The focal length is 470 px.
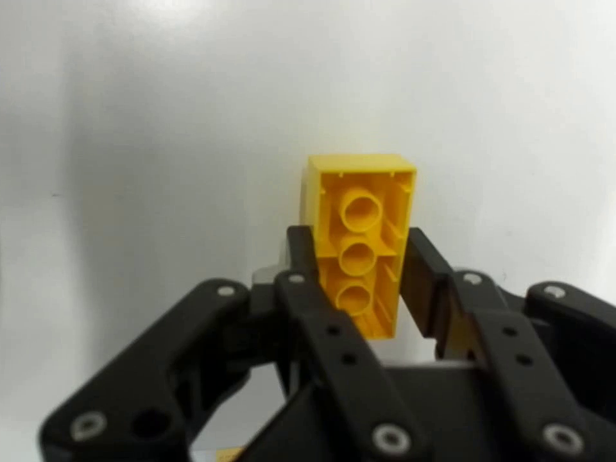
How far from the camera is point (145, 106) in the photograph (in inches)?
6.28

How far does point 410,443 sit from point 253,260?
0.12 meters

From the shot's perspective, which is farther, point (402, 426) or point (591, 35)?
point (591, 35)

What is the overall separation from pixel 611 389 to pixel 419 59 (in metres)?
0.12

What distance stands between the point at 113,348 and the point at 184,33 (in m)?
0.12

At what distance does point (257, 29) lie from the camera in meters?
0.16

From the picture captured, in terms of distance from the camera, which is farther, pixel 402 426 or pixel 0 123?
pixel 0 123

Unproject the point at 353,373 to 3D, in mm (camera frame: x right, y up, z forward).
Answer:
(8, -25, 84)

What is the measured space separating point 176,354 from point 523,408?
6.2 centimetres

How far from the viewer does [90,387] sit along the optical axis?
83 mm

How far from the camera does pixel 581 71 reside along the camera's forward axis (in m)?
0.19

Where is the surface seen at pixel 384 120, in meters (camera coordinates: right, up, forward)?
(0.028, 0.041, 0.177)

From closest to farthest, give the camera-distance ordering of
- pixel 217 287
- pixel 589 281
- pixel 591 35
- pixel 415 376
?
pixel 415 376 < pixel 217 287 < pixel 591 35 < pixel 589 281

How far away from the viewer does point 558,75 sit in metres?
0.19

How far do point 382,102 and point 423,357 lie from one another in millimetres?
110

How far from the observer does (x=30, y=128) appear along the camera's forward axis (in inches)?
6.06

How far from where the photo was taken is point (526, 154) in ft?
0.63

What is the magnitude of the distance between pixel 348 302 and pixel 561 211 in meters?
0.10

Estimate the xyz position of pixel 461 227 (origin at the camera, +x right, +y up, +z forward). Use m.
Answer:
(0.061, 0.001, 0.196)

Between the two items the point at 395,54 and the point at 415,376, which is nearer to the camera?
the point at 415,376

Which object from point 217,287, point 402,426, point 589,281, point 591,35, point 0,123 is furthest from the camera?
point 589,281

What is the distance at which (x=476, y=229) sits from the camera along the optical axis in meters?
0.20

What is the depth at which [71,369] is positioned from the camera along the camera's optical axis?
7.07 inches
